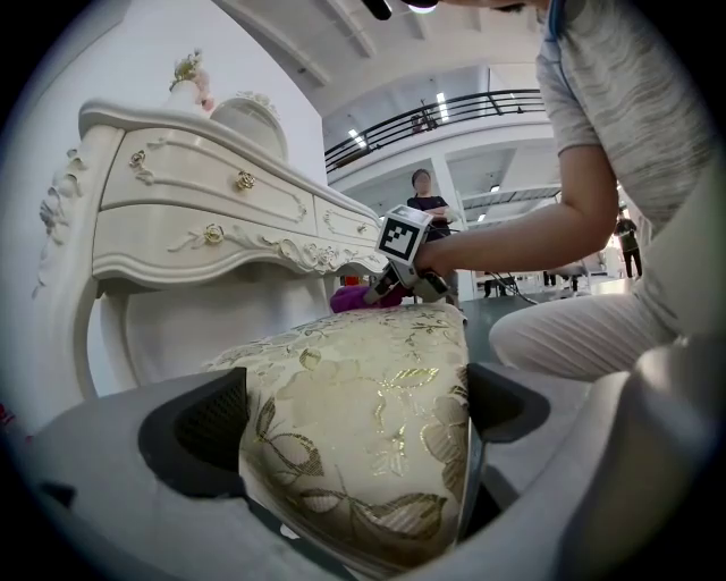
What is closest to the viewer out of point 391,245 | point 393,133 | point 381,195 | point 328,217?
point 391,245

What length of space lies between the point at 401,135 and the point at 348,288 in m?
3.896

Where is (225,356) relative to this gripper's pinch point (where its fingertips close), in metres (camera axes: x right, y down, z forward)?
(-0.149, 0.017, 0.030)

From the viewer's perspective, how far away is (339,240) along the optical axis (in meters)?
0.492

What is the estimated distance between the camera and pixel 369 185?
3.094 meters

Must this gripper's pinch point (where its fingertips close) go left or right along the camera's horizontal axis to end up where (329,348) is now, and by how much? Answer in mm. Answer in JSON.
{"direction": "left", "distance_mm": 36}

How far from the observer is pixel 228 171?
0.648 feet

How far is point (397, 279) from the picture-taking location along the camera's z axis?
0.296m

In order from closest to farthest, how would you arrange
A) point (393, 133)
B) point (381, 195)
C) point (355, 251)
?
1. point (355, 251)
2. point (393, 133)
3. point (381, 195)

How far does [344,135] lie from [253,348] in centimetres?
465.9

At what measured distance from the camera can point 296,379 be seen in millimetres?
105

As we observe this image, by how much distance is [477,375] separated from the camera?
3.22 inches

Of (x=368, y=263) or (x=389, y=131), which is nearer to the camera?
(x=368, y=263)

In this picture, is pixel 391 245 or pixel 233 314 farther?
pixel 233 314

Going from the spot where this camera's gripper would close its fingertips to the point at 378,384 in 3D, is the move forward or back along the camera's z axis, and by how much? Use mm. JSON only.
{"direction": "back", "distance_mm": 26}

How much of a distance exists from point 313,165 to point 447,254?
119.5 cm

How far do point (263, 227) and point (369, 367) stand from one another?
0.292m

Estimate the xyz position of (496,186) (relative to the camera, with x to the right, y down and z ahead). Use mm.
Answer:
(3219, -2466, 3178)

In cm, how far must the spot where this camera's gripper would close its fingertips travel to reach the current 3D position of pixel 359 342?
3.6

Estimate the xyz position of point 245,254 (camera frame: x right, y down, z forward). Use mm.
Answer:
(-184, -53, 236)

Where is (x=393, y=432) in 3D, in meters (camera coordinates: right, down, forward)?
(0.013, 0.065, 0.063)

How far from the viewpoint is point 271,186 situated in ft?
0.944

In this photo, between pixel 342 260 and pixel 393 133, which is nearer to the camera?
pixel 342 260

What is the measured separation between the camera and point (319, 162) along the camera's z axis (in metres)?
1.073

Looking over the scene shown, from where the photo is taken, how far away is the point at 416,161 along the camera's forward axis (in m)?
2.436

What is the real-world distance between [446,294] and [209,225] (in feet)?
1.211

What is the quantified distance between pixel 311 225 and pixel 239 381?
1.252 ft
